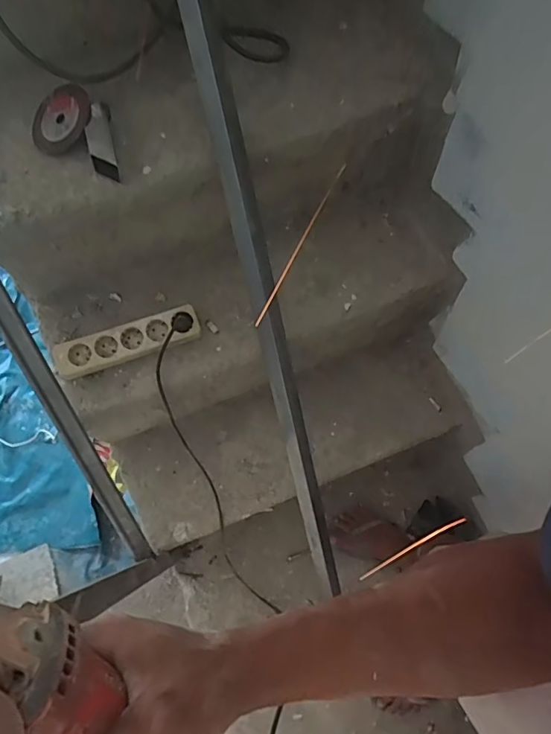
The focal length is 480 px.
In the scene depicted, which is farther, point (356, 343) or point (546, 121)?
point (356, 343)

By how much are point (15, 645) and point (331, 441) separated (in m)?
0.90

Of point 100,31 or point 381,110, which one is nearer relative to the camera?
point 100,31

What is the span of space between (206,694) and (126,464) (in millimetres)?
826

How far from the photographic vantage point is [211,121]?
672 millimetres

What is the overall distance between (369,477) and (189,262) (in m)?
0.75

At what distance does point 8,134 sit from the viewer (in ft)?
2.33

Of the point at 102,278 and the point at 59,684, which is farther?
the point at 102,278

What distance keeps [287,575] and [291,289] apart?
768 mm

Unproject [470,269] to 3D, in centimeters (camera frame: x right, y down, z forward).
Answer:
(35.9, -18.0, 88.4)

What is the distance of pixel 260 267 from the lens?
751 mm

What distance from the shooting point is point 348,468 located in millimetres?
1079

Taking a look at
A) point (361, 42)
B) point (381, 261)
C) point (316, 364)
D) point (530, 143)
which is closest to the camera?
point (530, 143)

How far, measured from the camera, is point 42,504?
2296mm

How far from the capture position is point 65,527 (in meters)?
2.24

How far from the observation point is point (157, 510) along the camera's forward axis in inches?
40.01

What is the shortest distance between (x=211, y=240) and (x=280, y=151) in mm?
209

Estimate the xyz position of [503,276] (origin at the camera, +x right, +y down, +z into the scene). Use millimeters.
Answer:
(425, -168, 895)

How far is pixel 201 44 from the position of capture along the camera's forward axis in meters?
0.62

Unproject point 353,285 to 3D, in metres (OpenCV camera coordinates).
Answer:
(0.147, -0.154, 0.912)

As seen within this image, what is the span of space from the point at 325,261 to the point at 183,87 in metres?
0.38

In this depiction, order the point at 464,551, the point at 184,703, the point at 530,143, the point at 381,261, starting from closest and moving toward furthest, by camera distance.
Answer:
the point at 184,703
the point at 464,551
the point at 530,143
the point at 381,261

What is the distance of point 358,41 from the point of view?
79.2 centimetres
